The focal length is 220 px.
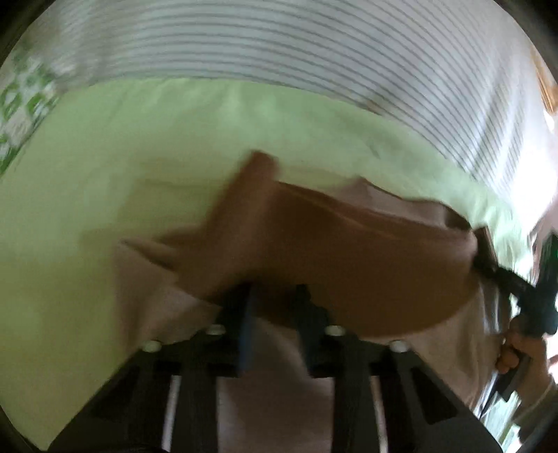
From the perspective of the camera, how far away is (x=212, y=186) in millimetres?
111

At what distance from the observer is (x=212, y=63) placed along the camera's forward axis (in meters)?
0.135

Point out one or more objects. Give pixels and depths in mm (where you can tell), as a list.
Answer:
- light green sheet (105, 181): 93 mm
- green-and-white patterned cloth (24, 101)

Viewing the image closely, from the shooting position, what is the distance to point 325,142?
0.144 m

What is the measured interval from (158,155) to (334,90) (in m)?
0.159

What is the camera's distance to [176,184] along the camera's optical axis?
105mm

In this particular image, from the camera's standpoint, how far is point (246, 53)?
5.13 inches

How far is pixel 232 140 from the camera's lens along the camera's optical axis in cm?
12.3

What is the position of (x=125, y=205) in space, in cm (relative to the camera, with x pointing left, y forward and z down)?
(8.1, 9.5, -1.5)

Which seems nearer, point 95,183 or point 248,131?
point 95,183

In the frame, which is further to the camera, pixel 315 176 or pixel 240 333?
pixel 315 176

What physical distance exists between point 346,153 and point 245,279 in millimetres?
117

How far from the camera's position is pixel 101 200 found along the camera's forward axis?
0.297 feet

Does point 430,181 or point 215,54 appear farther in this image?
point 430,181

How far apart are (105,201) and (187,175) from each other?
0.052 meters

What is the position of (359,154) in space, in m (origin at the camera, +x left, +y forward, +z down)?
(-0.066, 0.152, -0.063)

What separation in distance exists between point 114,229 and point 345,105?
0.632 feet

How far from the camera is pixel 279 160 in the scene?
0.128 meters
